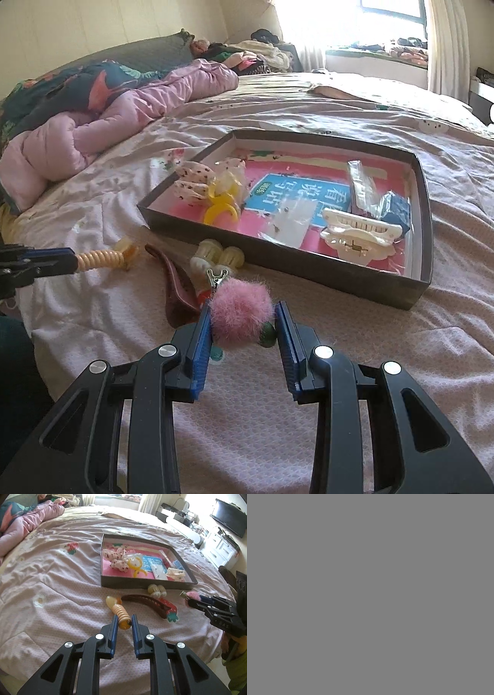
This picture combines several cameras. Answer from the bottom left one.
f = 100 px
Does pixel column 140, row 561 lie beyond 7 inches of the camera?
yep
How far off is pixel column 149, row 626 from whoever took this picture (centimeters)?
18.3 centimeters, roughly.
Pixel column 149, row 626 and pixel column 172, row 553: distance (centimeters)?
That's roughly 35.5 centimeters.
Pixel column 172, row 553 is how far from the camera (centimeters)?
Pixel column 172, row 553 sits about 38.1 centimeters away.
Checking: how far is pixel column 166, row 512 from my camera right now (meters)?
It's roughly 1.650 meters from the lens.
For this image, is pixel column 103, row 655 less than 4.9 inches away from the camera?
yep
